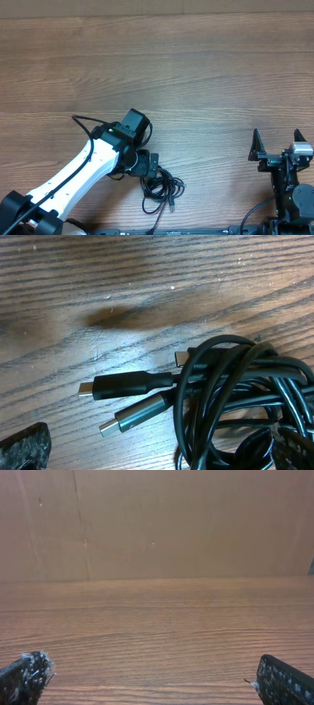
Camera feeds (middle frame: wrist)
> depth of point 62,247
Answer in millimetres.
102
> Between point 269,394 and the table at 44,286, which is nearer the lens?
table at 44,286
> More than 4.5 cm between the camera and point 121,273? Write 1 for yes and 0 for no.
1
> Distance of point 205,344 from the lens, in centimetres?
10.3
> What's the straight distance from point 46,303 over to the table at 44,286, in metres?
0.008
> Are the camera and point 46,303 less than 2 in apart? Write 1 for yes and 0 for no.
0
